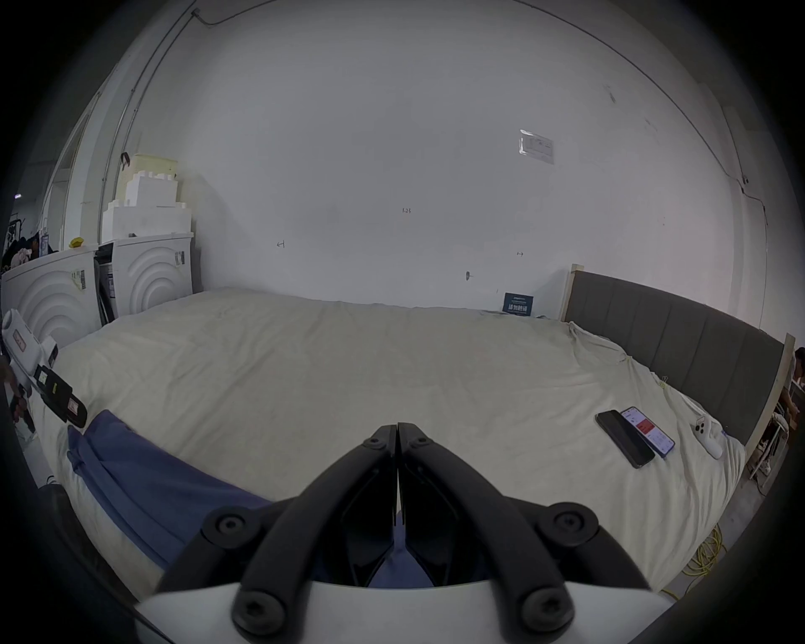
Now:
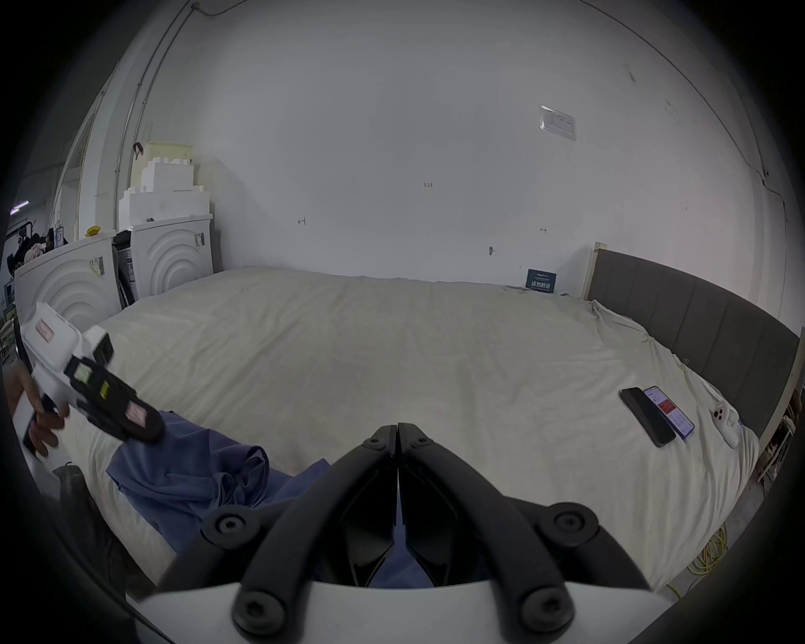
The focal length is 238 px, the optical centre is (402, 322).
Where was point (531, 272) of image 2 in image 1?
[508, 295]
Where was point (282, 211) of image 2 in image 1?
[262, 233]
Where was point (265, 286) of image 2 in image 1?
[242, 311]
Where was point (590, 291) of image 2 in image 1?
[567, 313]
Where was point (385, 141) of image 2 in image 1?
[365, 165]
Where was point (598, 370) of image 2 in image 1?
[574, 395]
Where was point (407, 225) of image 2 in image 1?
[385, 251]
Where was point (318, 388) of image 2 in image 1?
[291, 421]
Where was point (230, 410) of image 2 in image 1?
[206, 442]
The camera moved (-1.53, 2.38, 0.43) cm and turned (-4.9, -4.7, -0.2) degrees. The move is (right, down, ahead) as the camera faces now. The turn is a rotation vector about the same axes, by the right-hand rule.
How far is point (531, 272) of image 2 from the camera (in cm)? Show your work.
Same point in image 1: (508, 295)
Lens distortion: too large to triangulate
Depth by eye ≈ 112.0 cm
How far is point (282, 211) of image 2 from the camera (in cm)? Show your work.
Same point in image 1: (262, 233)
Lens distortion: too large to triangulate
Depth by eye ≈ 110.0 cm
